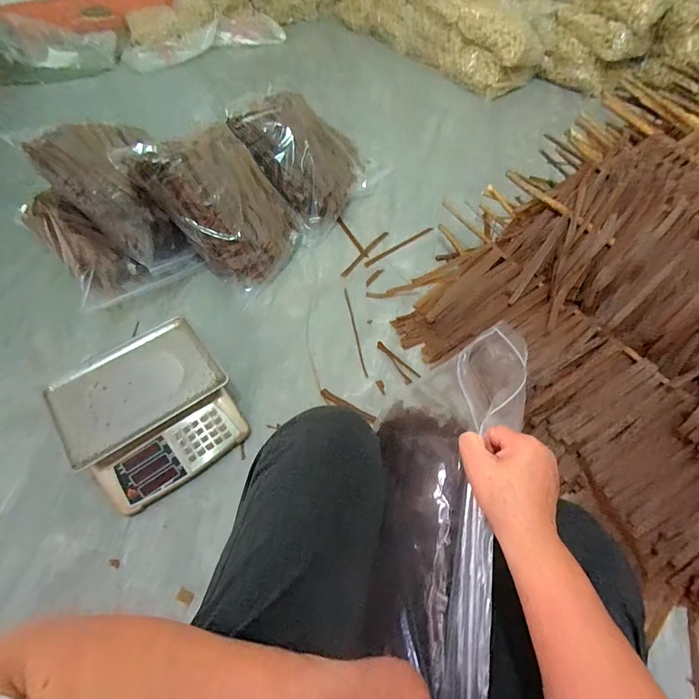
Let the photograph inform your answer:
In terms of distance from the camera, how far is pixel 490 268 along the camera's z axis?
1104 millimetres

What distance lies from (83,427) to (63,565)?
0.27 metres

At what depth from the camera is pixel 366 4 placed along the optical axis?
7.150ft

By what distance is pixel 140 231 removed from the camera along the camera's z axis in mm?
1042

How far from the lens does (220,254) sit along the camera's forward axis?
1.07 meters

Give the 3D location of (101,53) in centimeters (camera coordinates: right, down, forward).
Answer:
(-133.8, -160.1, 205.4)

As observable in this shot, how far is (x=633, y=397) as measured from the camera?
87.1 cm

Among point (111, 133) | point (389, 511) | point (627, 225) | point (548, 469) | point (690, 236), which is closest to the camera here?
point (548, 469)

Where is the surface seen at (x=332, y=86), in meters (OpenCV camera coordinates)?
(-0.083, -1.327, 1.917)

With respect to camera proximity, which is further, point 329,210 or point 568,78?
point 568,78

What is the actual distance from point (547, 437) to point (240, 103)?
1319 mm

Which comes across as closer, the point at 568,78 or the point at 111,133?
the point at 111,133

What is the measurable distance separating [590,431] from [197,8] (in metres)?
2.72

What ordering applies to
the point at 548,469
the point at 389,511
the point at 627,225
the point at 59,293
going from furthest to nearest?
the point at 59,293
the point at 627,225
the point at 389,511
the point at 548,469

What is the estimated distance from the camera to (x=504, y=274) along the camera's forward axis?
1073 mm

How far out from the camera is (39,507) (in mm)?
800

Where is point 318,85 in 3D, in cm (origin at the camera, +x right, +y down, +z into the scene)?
(-15.7, -131.7, 189.8)

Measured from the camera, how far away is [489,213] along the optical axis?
3.903ft

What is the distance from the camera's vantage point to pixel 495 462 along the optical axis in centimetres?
33.5

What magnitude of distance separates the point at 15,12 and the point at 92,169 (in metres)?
1.67

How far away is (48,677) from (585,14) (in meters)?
2.66

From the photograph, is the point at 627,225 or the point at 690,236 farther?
the point at 627,225

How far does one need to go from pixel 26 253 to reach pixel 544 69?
2427 millimetres
